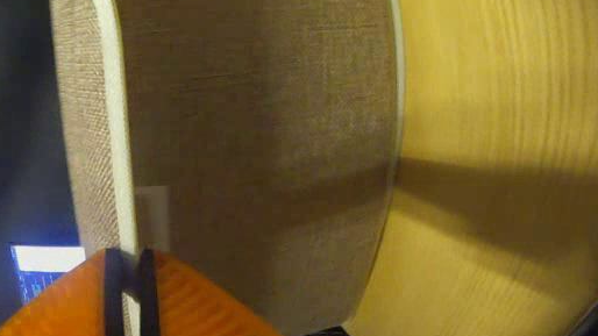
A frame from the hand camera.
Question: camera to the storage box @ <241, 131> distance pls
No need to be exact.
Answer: 15 centimetres

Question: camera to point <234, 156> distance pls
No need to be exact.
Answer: 15 centimetres

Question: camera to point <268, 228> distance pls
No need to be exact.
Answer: 18 centimetres

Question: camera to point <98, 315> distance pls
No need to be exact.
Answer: 9 centimetres

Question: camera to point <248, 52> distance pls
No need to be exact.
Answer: 14 centimetres

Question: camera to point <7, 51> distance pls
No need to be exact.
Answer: 79 centimetres

